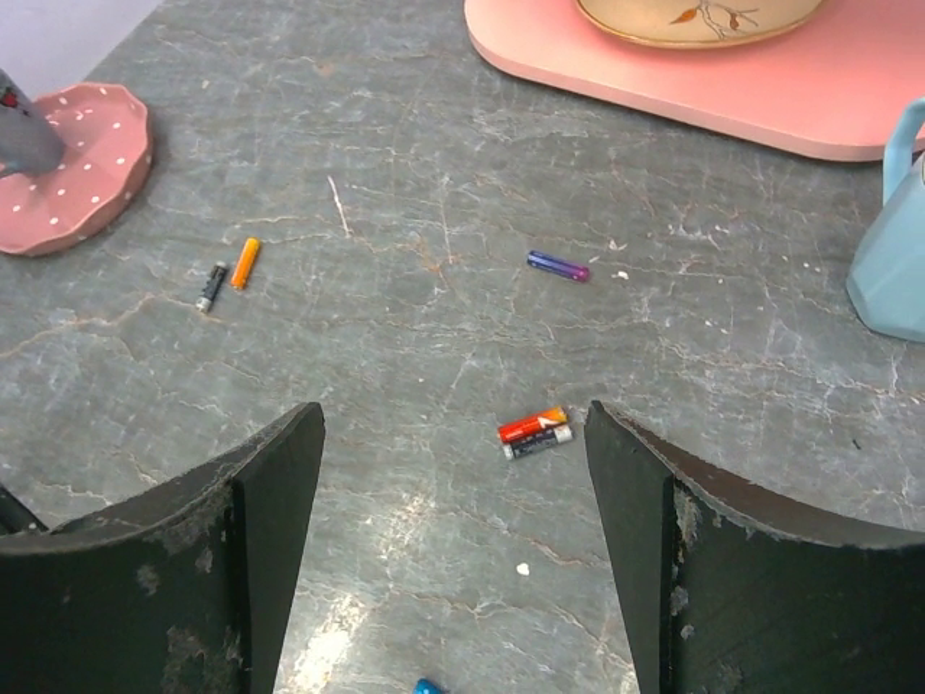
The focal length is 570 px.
Query: what depth is the dark purple battery at
(in mm) Just the number.
Result: 392
Query: Which way to the dark purple battery from the tool tip, left or right?
Result: right
